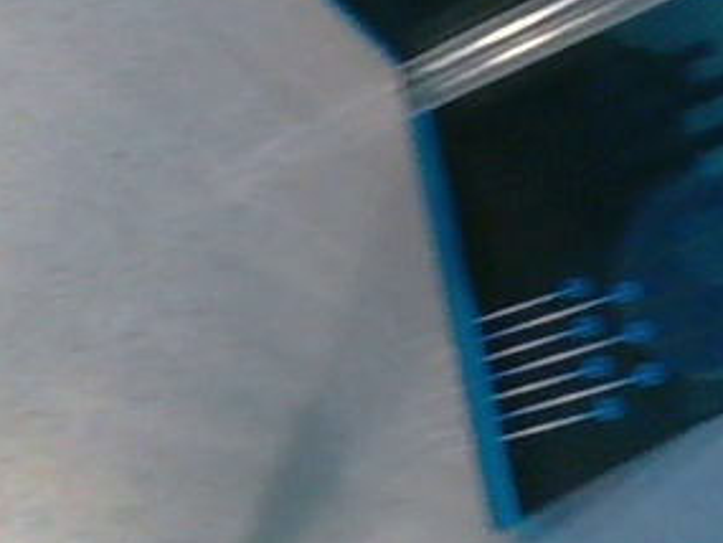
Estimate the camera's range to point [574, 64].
roughly 93.8 cm
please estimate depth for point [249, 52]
roughly 67.2 cm
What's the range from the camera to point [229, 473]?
roughly 48.1 cm
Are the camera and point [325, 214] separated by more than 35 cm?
yes
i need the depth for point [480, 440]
roughly 80.4 cm
